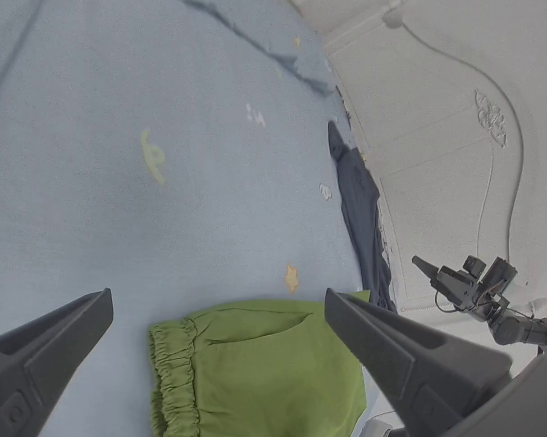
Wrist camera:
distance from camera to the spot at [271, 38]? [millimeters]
~444 millimeters
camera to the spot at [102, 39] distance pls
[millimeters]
~143 millimeters
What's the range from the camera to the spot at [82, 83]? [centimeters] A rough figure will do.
~13 centimeters
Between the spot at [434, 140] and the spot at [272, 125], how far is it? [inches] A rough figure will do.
~31 inches
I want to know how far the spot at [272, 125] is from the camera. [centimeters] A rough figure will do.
~37 centimeters
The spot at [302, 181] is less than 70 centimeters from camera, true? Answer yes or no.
yes
